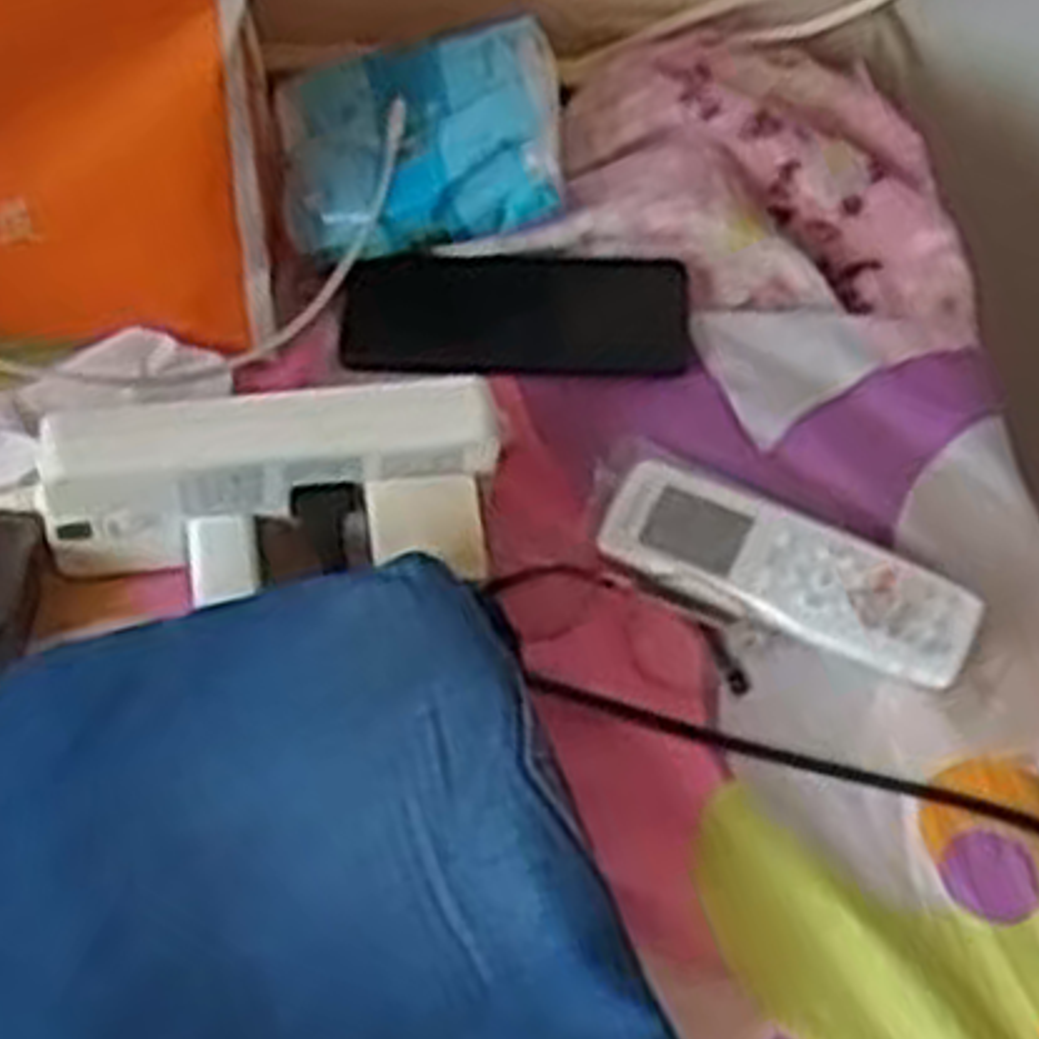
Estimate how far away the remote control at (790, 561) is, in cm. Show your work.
Edges: (607, 503), (973, 653)
Physical size across the line of sight ≈ 16.7 cm
Size in the image = √((973 - 607)² + (653 - 503)²) = 396 px
Focal length ≈ 1940 px
Depth = focal length · physical size / size in the image = 1940 · 16.7 / 396 = 81.8 cm
